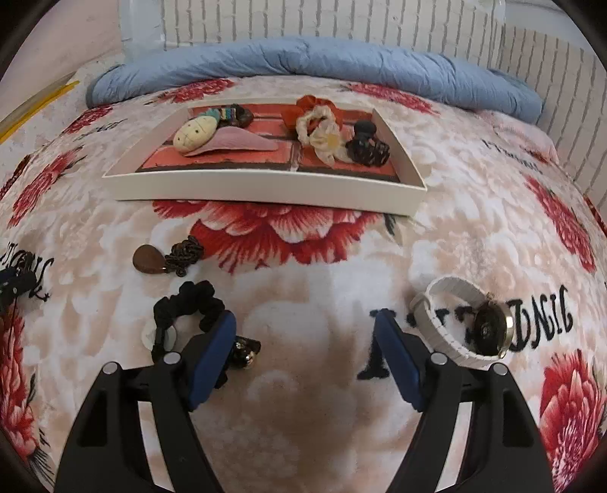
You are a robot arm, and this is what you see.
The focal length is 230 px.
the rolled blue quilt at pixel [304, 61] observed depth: 56.7 cm.
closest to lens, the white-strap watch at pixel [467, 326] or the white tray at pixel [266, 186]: The white-strap watch.
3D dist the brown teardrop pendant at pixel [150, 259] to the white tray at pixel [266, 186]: 11.2 cm.
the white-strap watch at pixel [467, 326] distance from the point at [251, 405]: 15.8 cm.
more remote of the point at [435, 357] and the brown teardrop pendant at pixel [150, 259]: The brown teardrop pendant at pixel [150, 259].
